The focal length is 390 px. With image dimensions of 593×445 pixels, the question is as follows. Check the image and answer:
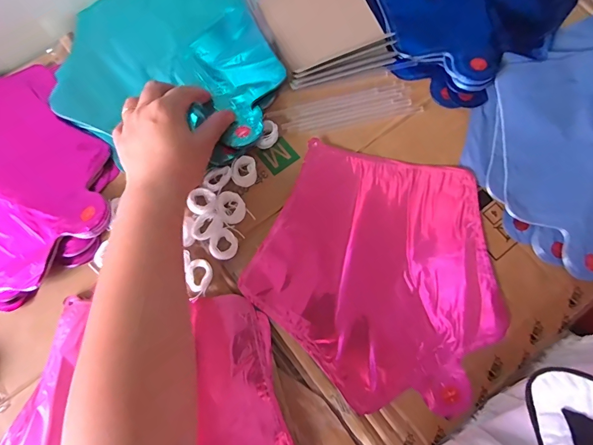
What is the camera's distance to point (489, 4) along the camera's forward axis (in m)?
0.436

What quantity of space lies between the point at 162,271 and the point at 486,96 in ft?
1.199

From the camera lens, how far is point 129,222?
28.4cm

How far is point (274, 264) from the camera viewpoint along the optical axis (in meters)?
0.364

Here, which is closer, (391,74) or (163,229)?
(163,229)

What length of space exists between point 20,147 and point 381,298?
397 mm

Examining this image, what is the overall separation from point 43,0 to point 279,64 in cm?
40.8

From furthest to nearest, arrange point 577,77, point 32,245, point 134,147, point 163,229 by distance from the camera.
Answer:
1. point 577,77
2. point 32,245
3. point 134,147
4. point 163,229

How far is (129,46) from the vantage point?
437 millimetres

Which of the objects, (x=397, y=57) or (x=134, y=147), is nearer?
(x=134, y=147)

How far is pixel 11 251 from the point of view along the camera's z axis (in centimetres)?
36.5

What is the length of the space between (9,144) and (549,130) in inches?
22.13

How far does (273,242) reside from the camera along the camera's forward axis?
370 millimetres

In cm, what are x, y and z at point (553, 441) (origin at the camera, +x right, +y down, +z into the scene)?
(14.4, 12.3, 21.4)

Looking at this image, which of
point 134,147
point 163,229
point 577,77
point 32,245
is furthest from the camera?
point 577,77

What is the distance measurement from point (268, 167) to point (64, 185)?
20.2 cm

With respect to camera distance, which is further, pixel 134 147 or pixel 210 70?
pixel 210 70

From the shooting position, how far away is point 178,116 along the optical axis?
344mm

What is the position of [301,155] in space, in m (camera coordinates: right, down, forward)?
(0.006, -0.068, 0.396)

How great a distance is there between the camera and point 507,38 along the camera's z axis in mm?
411

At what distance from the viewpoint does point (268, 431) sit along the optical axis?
0.324 metres

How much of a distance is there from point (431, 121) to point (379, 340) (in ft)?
0.746

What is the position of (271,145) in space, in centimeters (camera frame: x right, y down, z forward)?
(-2.6, -8.0, 39.9)
